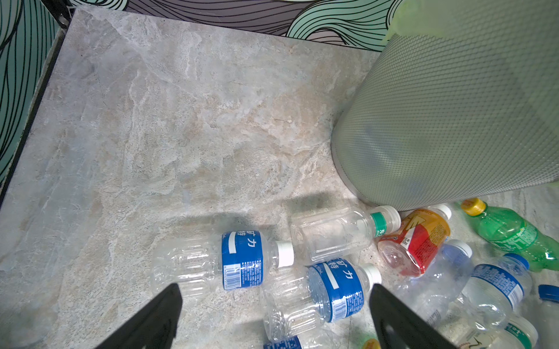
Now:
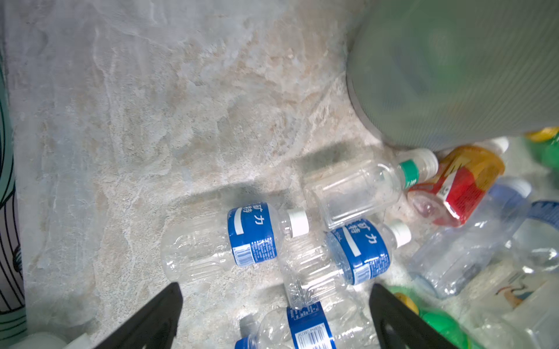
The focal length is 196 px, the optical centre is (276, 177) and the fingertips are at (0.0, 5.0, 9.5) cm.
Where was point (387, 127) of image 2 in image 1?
[361, 185]
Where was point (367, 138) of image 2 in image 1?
[345, 192]
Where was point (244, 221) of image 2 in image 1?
[238, 242]
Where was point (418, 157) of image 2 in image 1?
[385, 212]
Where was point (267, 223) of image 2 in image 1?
[258, 247]
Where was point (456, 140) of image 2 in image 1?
[414, 203]
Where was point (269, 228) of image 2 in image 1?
[260, 251]
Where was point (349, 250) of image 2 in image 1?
[329, 283]
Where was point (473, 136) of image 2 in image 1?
[427, 200]
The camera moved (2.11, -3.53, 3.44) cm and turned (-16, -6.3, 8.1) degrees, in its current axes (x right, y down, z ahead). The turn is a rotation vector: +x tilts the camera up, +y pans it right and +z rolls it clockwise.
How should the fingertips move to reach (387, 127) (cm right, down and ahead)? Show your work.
Match in image 1: (361, 185)
Lens distortion: small, but non-square pixels can throw off triangulation
Depth ≈ 26.1 cm
Right of the camera ≈ 14.9 cm
Down from the camera ≈ -6.2 cm
From the fingertips = (right, down, depth) - fingertips = (14.9, -6.2, 26.1) - (0.0, 5.0, 9.5) = (14.9, -11.2, 16.6) cm
Between the fingers? no
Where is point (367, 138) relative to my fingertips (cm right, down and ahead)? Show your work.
Match in image 1: (345, 192)
Lens distortion: small, but non-square pixels can throw off triangulation
Depth ≈ 28.5 cm
Right of the camera ≈ 13.3 cm
Down from the camera ≈ -5.4 cm
From the fingertips = (right, down, depth) - fingertips = (13.3, -5.4, 28.5) - (0.0, 5.0, 9.5) = (13.3, -10.4, 19.0) cm
Between the fingers? no
